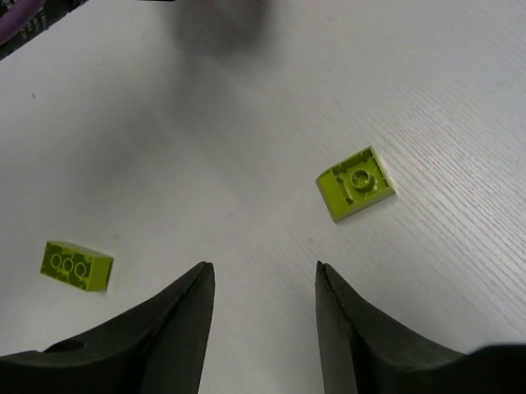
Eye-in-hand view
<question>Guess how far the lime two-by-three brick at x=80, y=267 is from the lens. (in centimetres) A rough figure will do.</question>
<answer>37</answer>
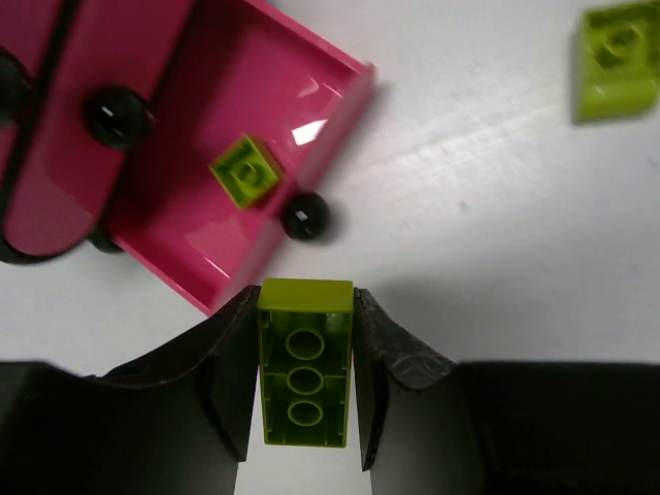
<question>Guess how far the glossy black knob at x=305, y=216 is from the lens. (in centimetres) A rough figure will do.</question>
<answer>23</answer>
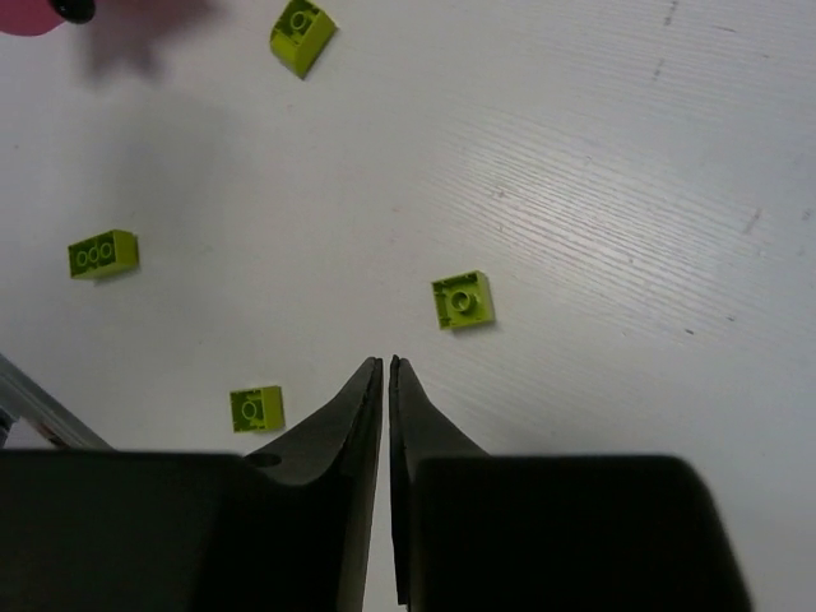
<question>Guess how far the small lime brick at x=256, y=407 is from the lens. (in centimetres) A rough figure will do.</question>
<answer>37</answer>
